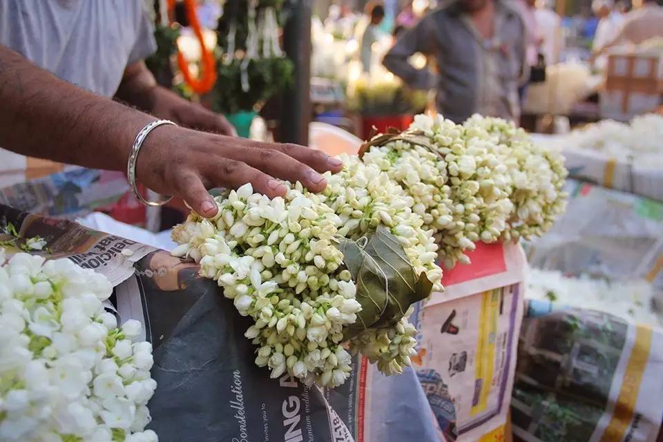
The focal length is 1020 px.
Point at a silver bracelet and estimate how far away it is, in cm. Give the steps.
Position in the image: (135, 159)
Endpoints: (142, 203), (146, 126)
Span in pixels = sqrt((146 - 142)^2 + (203 - 126)^2) = 77 px
True span ≈ 6.7 cm
Distance = focal length * true span / span in pixels = 1020 * 6.7 / 77 = 88.8 cm
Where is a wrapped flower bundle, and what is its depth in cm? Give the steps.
Position in the image: (369, 242)
Endpoints: (236, 306), (548, 154)
Span in pixels = sqrt((548 - 236)^2 + (306 - 154)^2) = 347 px
True span ≈ 29.0 cm
Distance = focal length * true span / span in pixels = 1020 * 29.0 / 347 = 85.2 cm
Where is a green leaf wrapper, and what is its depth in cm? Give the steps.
Position in the image: (382, 281)
Endpoints: (378, 227), (387, 327)
Span in pixels = sqrt((387 - 378)^2 + (327 - 227)^2) = 100 px
True span ≈ 8.2 cm
Distance = focal length * true span / span in pixels = 1020 * 8.2 / 100 = 83.6 cm
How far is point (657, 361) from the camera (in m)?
1.250
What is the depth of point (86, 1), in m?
1.237
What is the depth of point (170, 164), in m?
0.862
